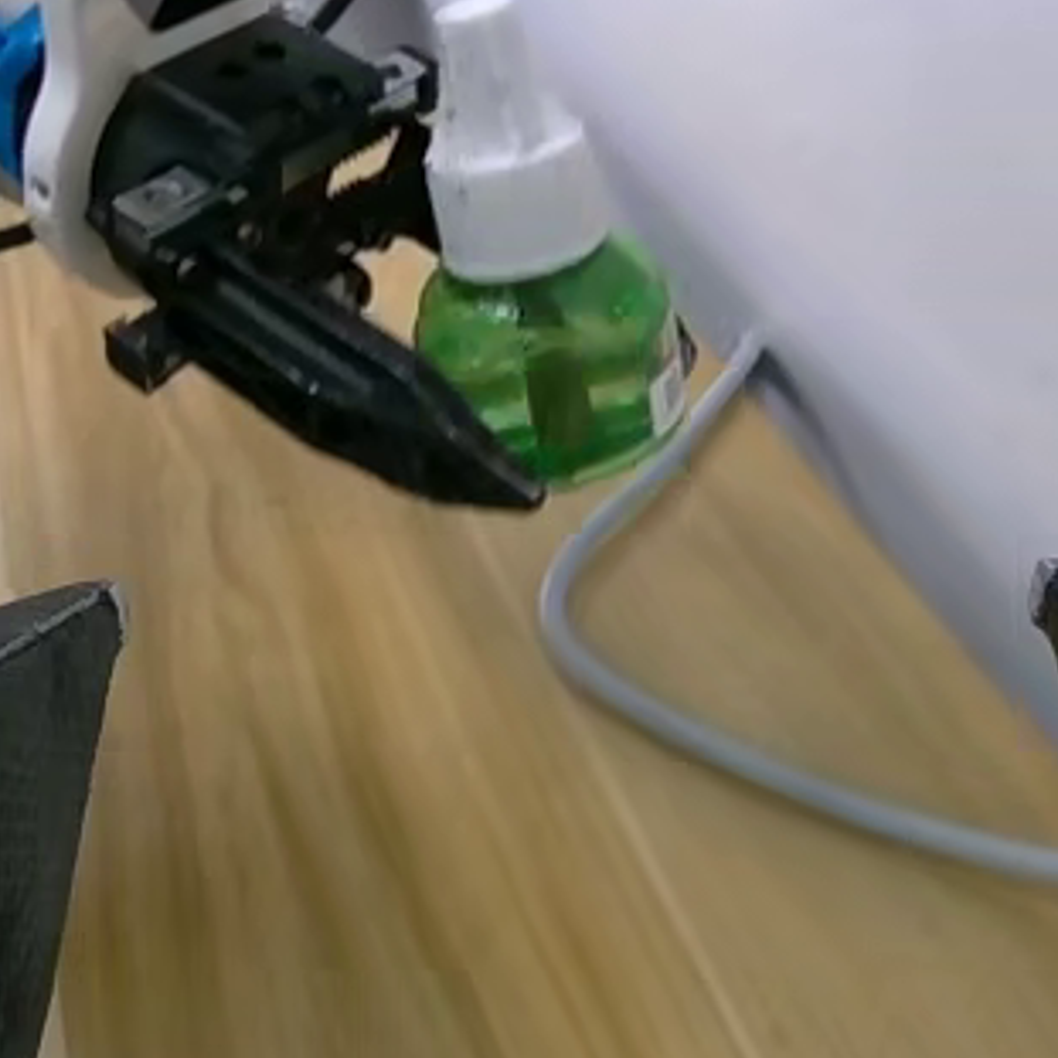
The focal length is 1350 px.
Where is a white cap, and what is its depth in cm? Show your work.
Position in the image: (515, 175)
Edges: (430, 149), (581, 123)
Size in the image = √((581 - 430)² + (149 - 123)²) = 153 px
Actual size ≈ 2.4 cm
Distance from the camera = focal length · actual size / size in the image = 1350 · 2.4 / 153 = 21.2 cm
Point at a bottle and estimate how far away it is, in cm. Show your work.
Position in the image: (546, 324)
Edges: (437, 120), (623, 468)
Size in the image = √((623 - 437)² + (468 - 120)²) = 395 px
Actual size ≈ 6.4 cm
Distance from the camera = focal length · actual size / size in the image = 1350 · 6.4 / 395 = 21.9 cm
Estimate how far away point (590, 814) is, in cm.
33.5
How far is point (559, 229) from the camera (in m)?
0.208
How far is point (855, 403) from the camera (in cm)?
43.4
